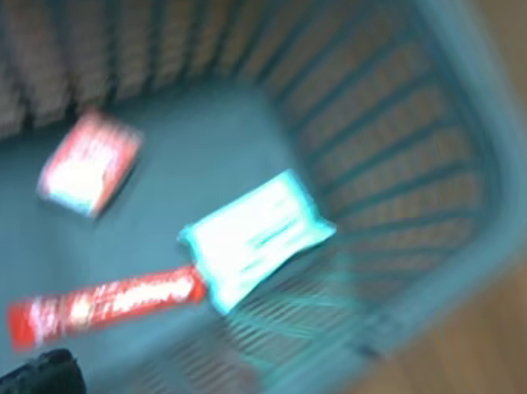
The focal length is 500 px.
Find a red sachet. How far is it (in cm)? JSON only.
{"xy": [47, 318], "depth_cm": 40.2}
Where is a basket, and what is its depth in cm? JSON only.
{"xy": [277, 44], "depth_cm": 46.2}
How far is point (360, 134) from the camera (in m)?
0.438
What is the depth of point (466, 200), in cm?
35.6
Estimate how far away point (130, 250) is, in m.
0.441
